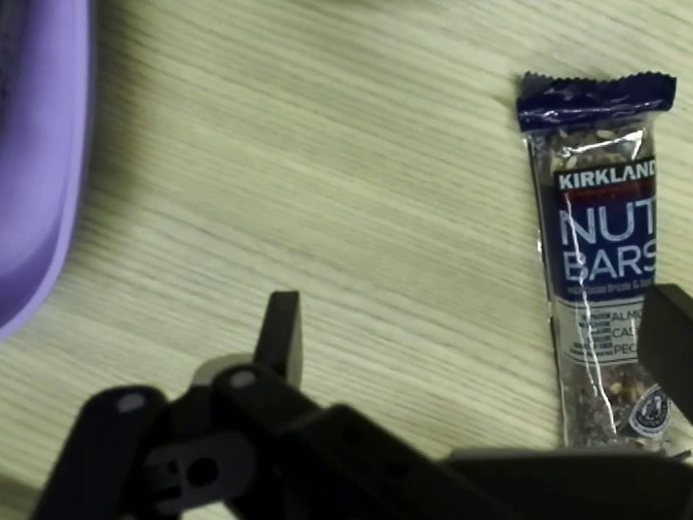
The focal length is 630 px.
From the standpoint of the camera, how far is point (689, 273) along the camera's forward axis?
0.220 meters

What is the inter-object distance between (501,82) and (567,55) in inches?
0.84

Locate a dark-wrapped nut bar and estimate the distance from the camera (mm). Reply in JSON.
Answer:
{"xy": [598, 232], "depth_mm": 200}

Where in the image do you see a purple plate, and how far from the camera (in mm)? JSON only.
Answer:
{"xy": [45, 197], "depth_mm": 215}

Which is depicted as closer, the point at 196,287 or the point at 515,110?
the point at 515,110

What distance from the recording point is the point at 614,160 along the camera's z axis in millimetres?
194

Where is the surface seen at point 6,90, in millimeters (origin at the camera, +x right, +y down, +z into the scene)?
(-107, -54, 200)

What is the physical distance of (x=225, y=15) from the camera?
0.195 m

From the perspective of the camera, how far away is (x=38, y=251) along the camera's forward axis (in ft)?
0.713

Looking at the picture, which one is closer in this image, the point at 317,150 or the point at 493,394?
the point at 317,150

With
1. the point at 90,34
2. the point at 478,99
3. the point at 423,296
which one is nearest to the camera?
the point at 90,34

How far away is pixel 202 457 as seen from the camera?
0.116m

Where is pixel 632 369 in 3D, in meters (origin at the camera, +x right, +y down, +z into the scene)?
(0.097, 0.037, 0.215)

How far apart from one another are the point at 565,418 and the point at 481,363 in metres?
0.037

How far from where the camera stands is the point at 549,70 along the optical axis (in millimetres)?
199

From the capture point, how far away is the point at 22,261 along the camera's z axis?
0.220 meters

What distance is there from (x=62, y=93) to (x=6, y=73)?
16mm

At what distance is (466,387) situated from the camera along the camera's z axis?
237 millimetres
